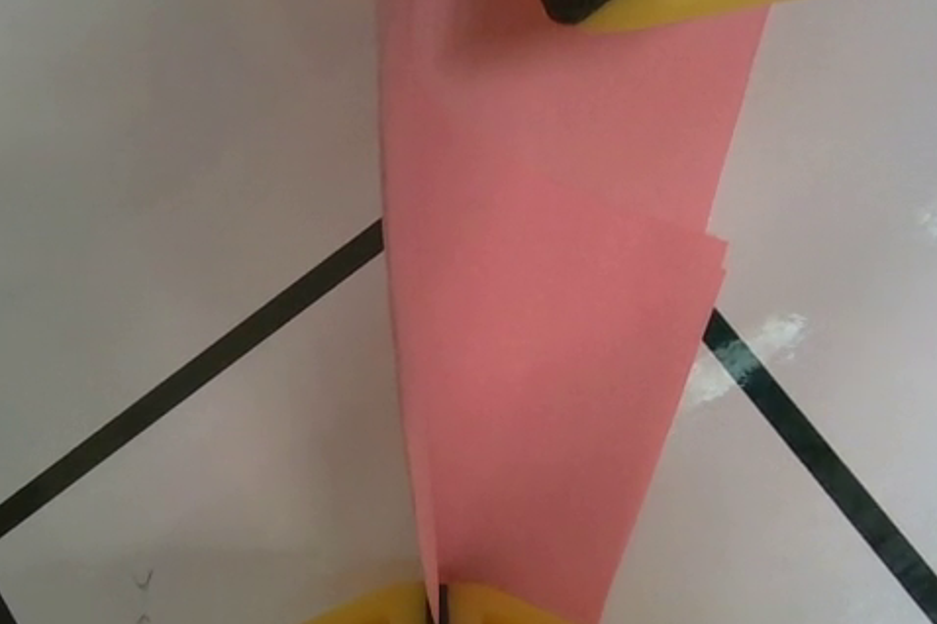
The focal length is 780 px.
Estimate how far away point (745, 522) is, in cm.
9.5
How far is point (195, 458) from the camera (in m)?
0.105
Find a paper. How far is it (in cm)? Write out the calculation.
Pixel: (555, 156)
Edges: (389, 246), (722, 246)
Apparent span = 722 − 389 = 333 px
Real span ≈ 4.3 cm
Depth = focal length × real span ÷ apparent span = 780 × 4.3 ÷ 333 = 10.1 cm
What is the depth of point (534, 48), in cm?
10.3
